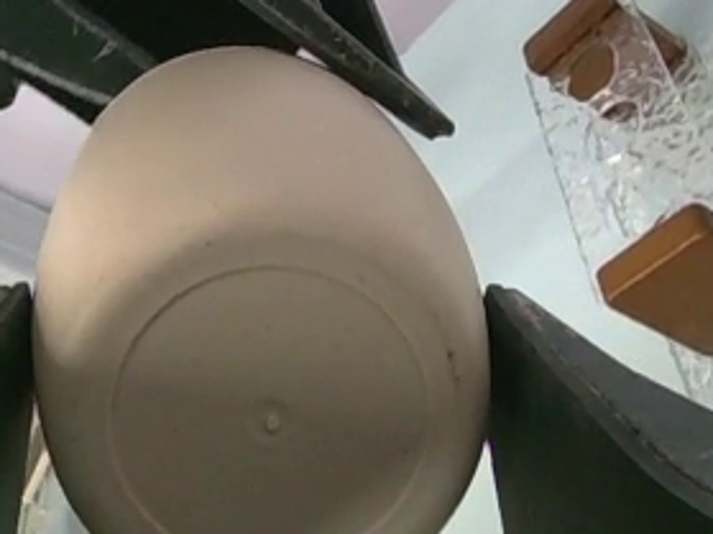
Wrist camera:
What distance separates the spot at pixel (x=126, y=527) from the camera, in millimeters? Answer in JSON. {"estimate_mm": 122}
What distance separates the spot at pixel (x=471, y=208) from the camera, in millimeters? Answer in JSON. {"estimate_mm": 702}
What distance separates the spot at pixel (x=187, y=75) from the camera, in millimeters? Answer in JSON. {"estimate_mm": 148}
What distance separates the spot at pixel (x=254, y=384) from the camera, in millimeters? Answer in JSON. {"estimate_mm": 118}
What distance separates the spot at pixel (x=121, y=366) from the camera, in millimeters? Answer in JSON. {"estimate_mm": 116}
What distance separates the spot at pixel (x=632, y=208) from the camera, in millimeters? Answer in JSON. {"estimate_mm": 578}
